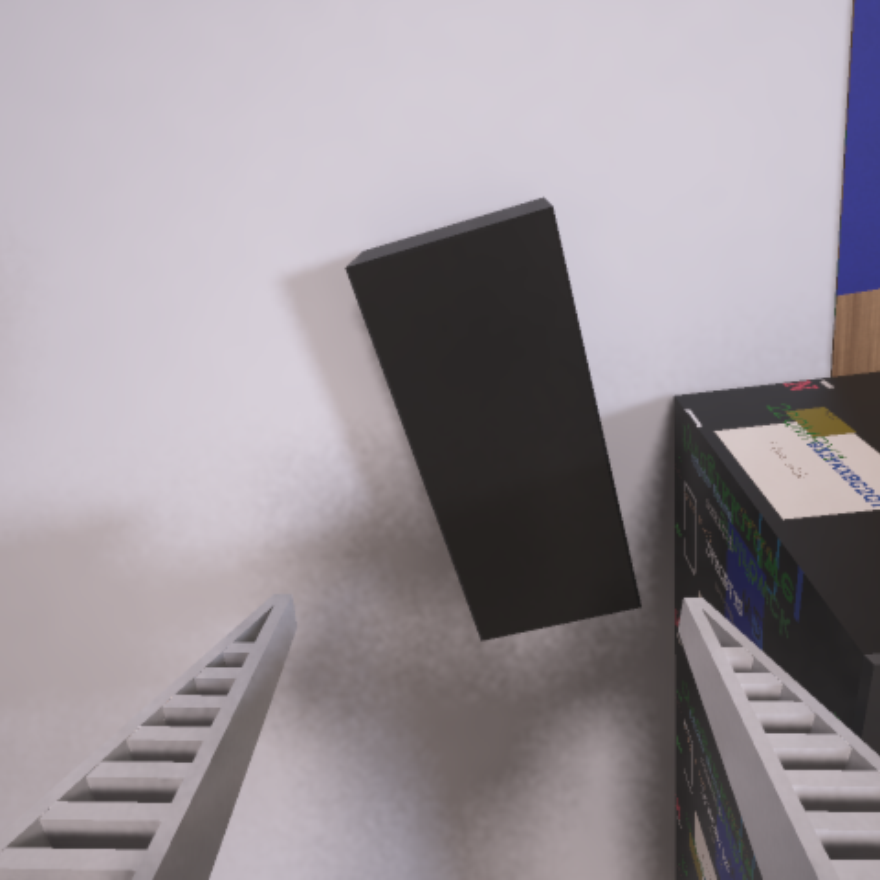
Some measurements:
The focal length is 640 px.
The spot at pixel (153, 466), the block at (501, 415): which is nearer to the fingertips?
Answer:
The block at (501, 415).
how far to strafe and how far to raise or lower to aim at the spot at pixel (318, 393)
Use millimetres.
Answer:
39 mm to the left; 14 mm up.
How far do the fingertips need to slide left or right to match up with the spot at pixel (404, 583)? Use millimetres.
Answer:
22 mm to the left.
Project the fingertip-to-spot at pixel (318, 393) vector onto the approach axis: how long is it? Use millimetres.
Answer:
59 mm.
